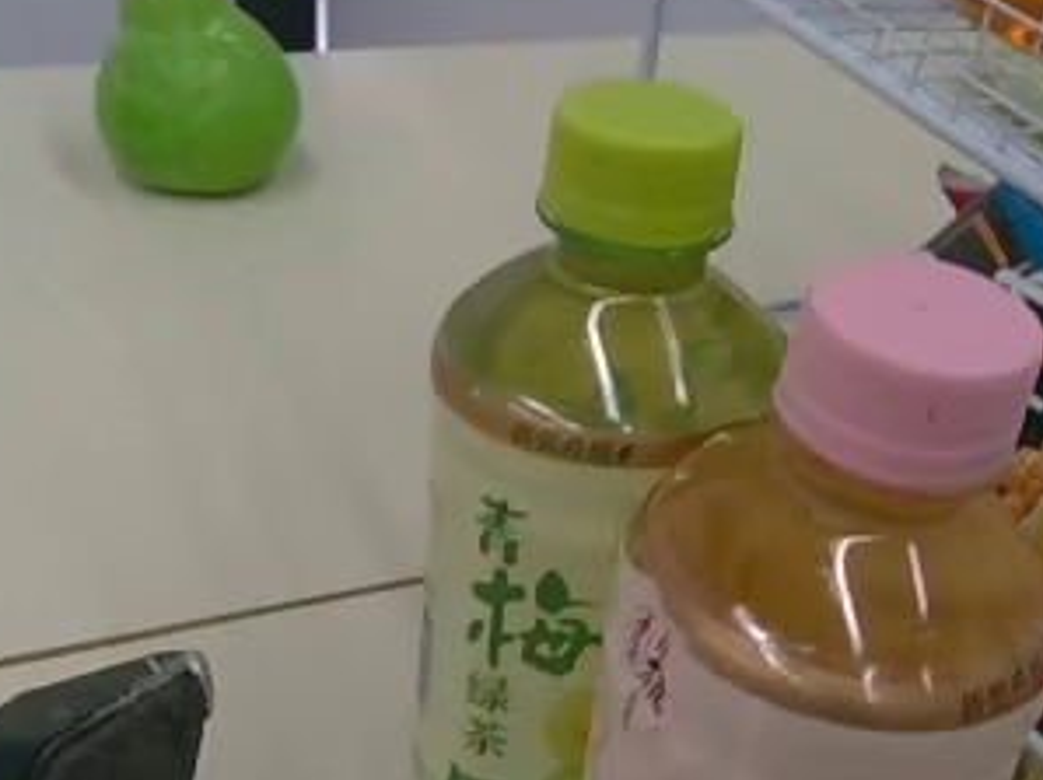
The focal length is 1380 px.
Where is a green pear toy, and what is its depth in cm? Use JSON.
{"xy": [197, 75], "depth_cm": 48.5}
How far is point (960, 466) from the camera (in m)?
0.165
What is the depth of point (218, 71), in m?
0.487
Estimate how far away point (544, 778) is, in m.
0.260
